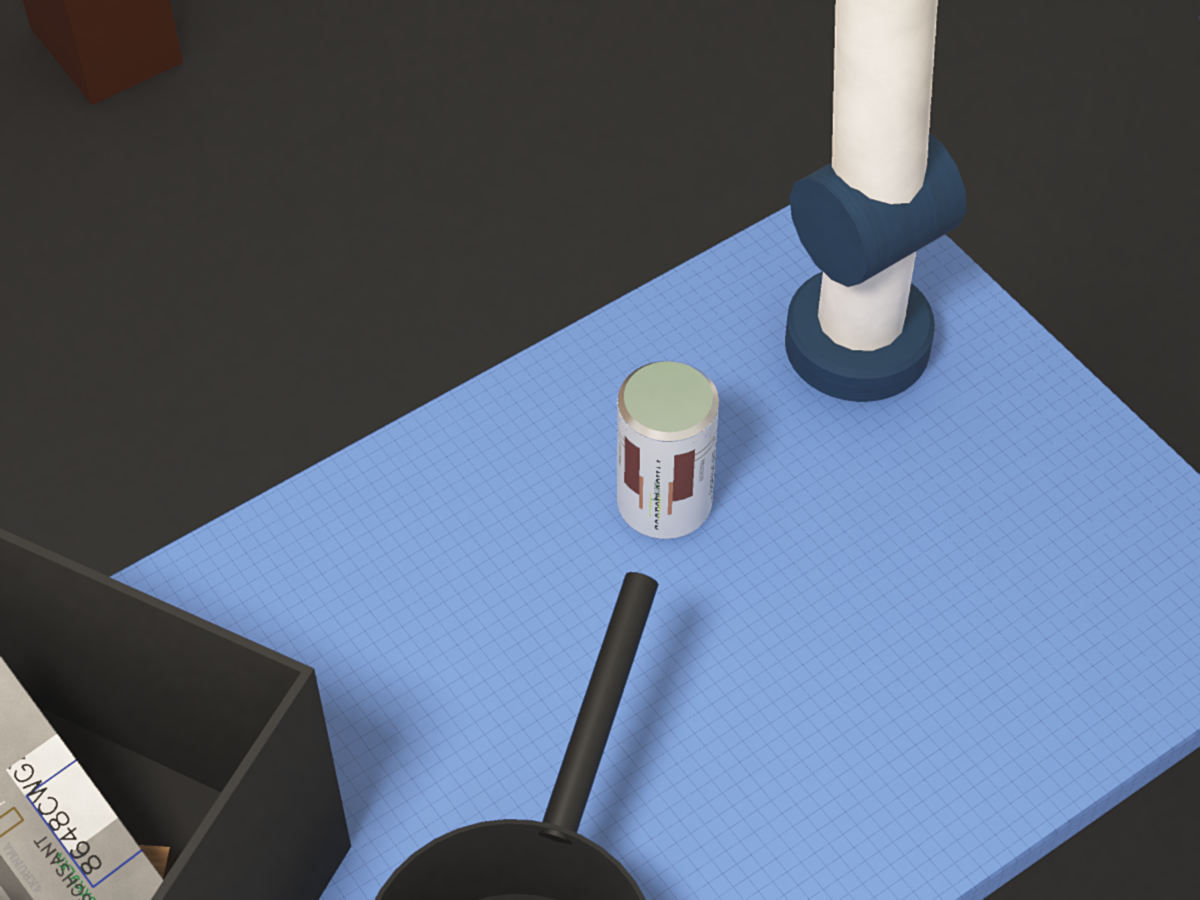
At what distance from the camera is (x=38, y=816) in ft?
4.209

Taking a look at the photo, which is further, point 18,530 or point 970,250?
point 970,250

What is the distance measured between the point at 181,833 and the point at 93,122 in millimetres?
1802

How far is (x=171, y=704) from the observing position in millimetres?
1355

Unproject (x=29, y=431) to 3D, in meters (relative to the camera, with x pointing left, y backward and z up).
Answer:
(0.691, -2.725, 0.022)

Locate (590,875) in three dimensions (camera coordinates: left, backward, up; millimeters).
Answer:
(6, -1336, -253)

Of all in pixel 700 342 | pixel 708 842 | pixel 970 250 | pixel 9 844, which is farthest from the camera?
pixel 970 250

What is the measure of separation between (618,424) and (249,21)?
183.2cm

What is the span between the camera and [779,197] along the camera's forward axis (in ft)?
9.661

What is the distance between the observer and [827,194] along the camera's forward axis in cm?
147.8

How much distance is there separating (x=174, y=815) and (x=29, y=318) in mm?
1530

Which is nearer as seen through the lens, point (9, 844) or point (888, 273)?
point (9, 844)

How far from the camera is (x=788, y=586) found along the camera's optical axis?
152.3cm

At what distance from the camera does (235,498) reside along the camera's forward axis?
8.747 ft

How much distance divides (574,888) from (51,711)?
0.368 metres

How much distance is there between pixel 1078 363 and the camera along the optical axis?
1.635 metres

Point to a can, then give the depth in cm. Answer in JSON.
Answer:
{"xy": [666, 448], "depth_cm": 145.5}

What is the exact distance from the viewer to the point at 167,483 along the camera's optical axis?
2.679 meters
